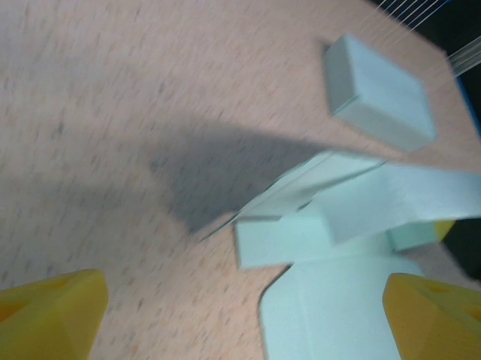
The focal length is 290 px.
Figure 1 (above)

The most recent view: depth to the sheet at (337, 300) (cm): 25.1
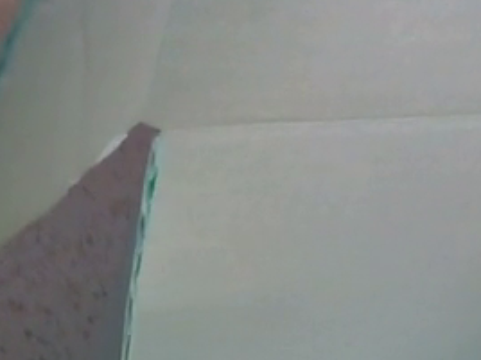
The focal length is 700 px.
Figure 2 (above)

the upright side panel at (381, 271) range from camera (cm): 14.1
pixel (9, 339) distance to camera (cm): 24.2
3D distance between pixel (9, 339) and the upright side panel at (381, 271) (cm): 15.4
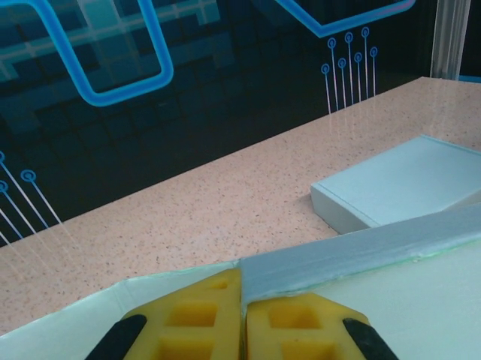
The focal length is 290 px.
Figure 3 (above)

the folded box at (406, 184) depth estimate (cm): 26.9
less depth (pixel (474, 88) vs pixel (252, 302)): pixel (252, 302)
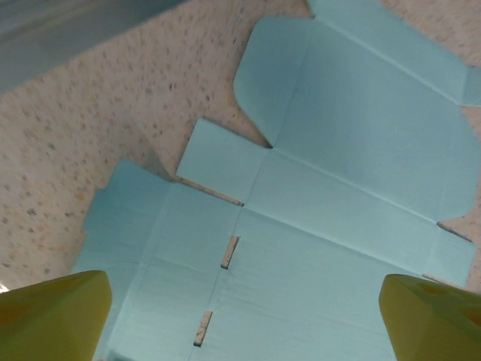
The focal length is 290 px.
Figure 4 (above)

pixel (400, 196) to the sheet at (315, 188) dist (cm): 6.9
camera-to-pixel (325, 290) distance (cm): 19.0
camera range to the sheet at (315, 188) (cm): 19.3
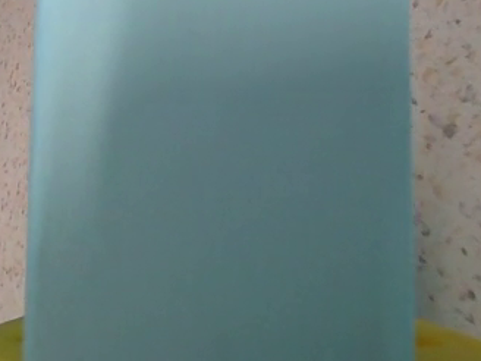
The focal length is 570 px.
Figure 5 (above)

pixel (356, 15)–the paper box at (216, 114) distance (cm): 1.8
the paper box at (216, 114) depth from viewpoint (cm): 5.9
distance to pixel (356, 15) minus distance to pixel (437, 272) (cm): -9.6
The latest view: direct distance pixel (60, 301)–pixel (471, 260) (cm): 12.0
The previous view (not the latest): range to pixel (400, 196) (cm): 21.2
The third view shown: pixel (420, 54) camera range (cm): 59.1
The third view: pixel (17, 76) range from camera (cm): 35.9
